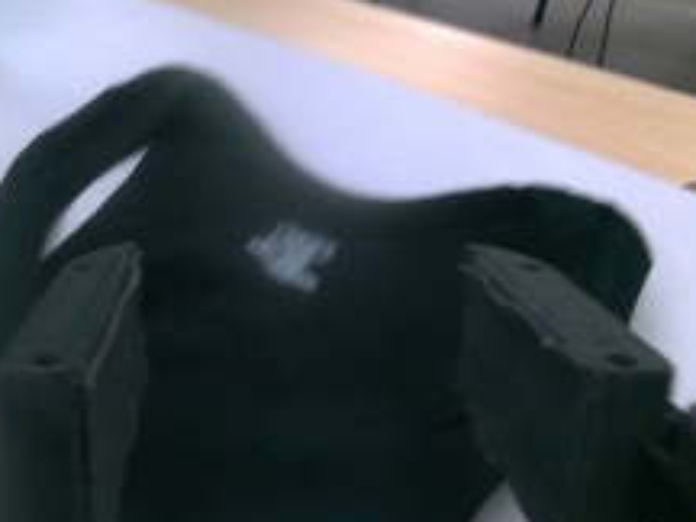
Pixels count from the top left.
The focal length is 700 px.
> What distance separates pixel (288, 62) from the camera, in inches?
14.5 in
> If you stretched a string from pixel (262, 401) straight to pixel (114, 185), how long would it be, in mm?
132 mm
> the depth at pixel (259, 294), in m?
0.249 m
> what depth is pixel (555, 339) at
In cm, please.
7.7 cm
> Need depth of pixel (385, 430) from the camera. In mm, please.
204 mm
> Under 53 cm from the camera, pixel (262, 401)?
yes
